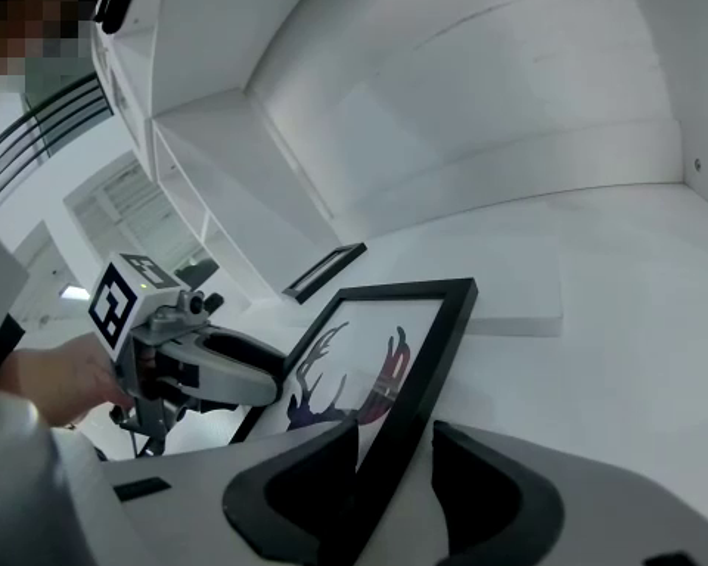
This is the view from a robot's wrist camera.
depth of the spot at pixel x=488, y=120
(in centimetres)
Answer:
I'd say 24 centimetres.
camera to the spot at pixel x=300, y=330 distance pls
(in centimetres)
Answer:
Close to 28 centimetres.
Estimate the camera's range to the spot at pixel x=220, y=335. (in centimetres)
Answer:
About 21 centimetres.
How far is the spot at pixel x=220, y=335 from the spot at pixel x=590, y=375, in centimetres?
Answer:
The distance is about 29 centimetres.
please estimate depth for the spot at pixel x=502, y=336
(in centimetres)
Answer:
I'd estimate 12 centimetres.
Estimate depth: the spot at pixel x=456, y=148. (in centimetres)
Answer:
The spot at pixel x=456, y=148 sits about 30 centimetres away.
Estimate the camera's range to the spot at pixel x=590, y=375. (in centimetres)
Answer:
About 7 centimetres.
